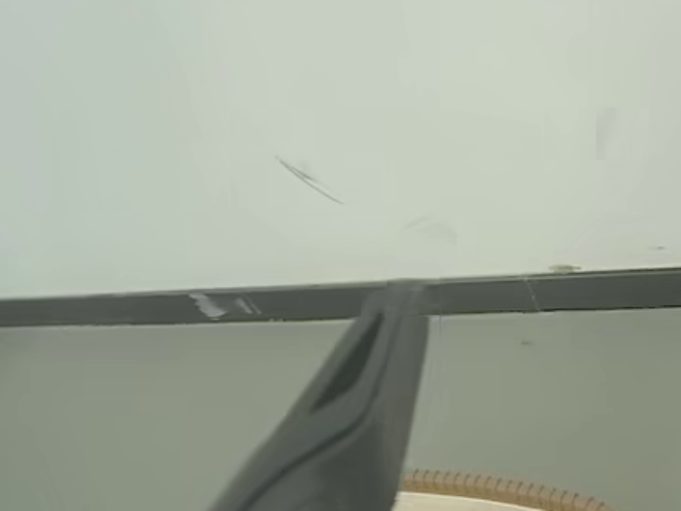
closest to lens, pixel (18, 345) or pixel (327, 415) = pixel (327, 415)
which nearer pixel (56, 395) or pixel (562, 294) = pixel (562, 294)
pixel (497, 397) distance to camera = 65.6 cm
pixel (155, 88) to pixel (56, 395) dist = 39.7 cm
